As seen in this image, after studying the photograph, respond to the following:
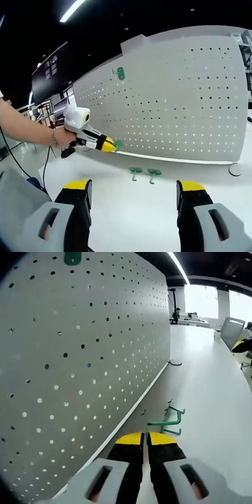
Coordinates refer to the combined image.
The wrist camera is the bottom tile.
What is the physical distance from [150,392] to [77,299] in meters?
0.279

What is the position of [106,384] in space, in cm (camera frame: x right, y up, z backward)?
(-3.1, -0.9, -17.6)

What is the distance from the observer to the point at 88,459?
15.9 centimetres

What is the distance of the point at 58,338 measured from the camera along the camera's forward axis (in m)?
0.098

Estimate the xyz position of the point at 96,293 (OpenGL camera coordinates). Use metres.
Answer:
(-0.045, 0.114, -0.115)

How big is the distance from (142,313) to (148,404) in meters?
0.218

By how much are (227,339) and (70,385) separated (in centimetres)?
124.0

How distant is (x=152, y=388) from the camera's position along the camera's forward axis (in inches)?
12.67

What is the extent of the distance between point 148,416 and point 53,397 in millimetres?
200

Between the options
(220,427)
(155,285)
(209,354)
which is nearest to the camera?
(220,427)

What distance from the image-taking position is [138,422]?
0.230 meters

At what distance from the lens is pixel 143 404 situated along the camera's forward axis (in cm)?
27.4

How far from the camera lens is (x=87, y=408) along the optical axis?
0.152 metres

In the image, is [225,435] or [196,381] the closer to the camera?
[225,435]

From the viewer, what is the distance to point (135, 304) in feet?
0.610

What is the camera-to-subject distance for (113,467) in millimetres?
51

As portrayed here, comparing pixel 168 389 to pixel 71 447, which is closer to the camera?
pixel 71 447
